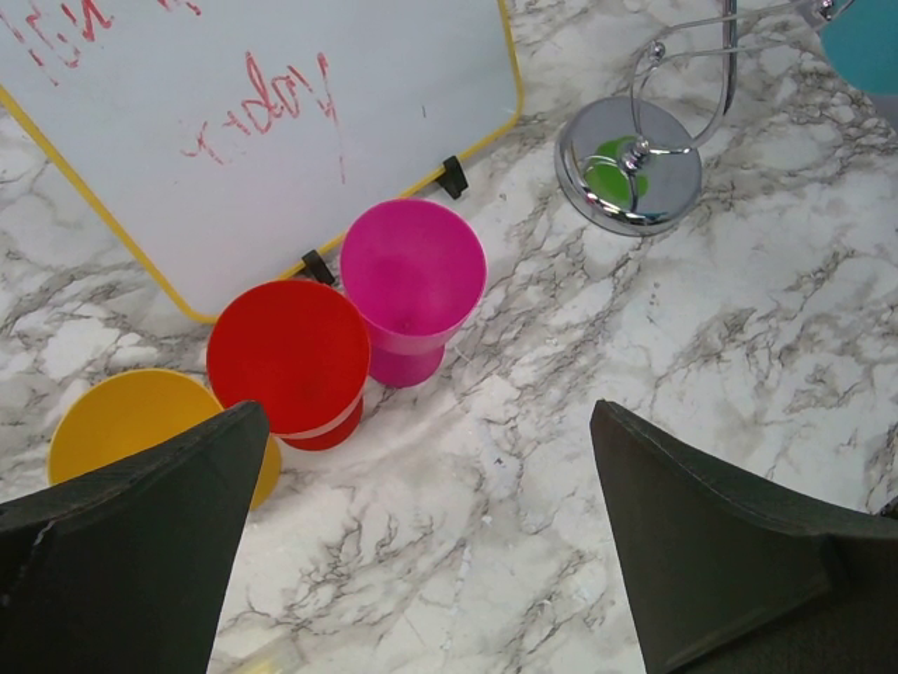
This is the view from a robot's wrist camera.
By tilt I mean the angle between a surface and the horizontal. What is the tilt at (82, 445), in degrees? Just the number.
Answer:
71
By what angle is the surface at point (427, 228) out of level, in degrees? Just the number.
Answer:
82
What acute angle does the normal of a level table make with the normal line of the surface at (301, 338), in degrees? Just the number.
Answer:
74
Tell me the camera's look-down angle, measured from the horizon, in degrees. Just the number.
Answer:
72
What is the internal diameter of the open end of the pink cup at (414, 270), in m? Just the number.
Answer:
0.08
